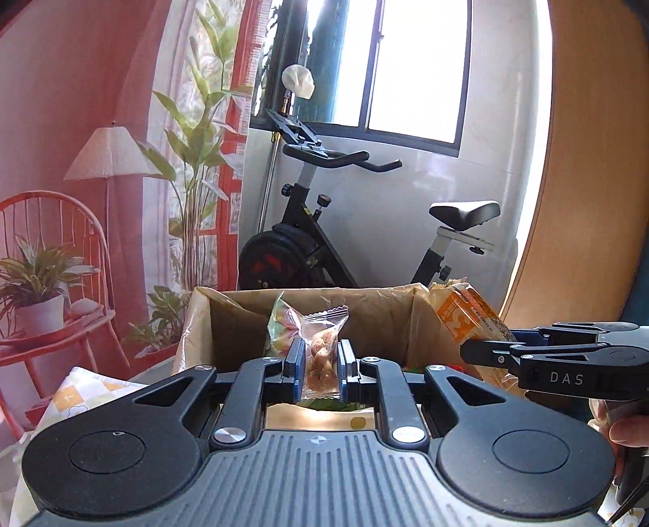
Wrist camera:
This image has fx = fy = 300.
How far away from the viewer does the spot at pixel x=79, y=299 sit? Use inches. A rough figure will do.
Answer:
approximately 22in
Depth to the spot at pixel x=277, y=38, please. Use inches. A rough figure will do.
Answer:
approximately 52in
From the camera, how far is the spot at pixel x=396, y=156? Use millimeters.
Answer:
approximately 1178mm
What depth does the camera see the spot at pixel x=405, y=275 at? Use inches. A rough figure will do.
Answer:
approximately 51in
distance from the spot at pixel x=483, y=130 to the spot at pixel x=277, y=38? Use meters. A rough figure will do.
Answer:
approximately 1.23m
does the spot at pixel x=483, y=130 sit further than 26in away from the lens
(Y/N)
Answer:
Y
